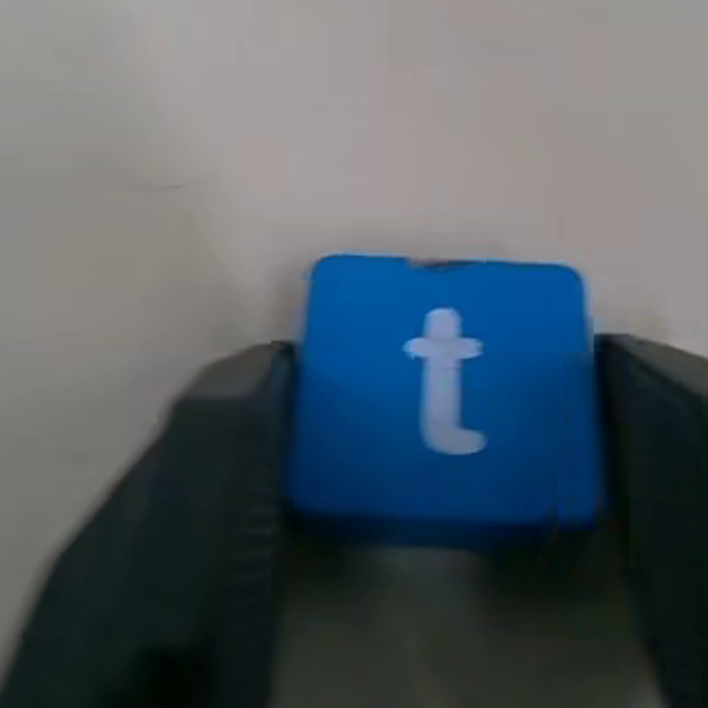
[INFO] the blue tile est. width: 0.03 m
